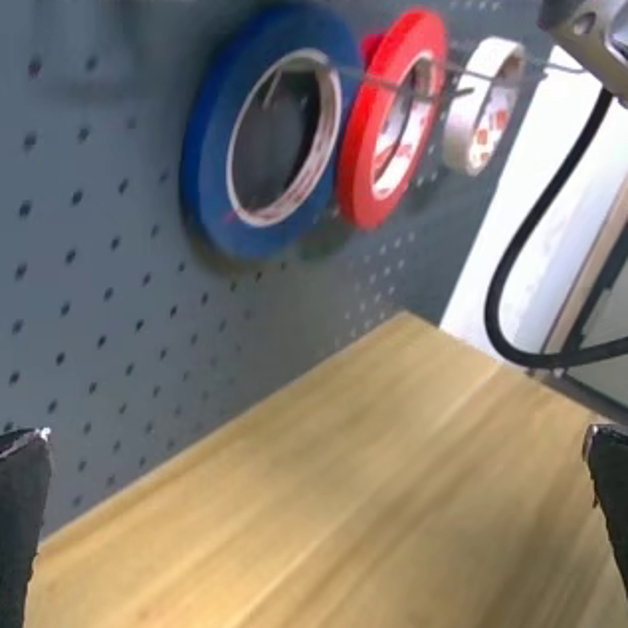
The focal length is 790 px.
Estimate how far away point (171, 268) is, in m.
0.356
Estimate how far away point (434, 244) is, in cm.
65.2
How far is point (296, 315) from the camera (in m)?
0.497
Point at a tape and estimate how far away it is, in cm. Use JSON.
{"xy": [300, 36], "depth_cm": 32.0}
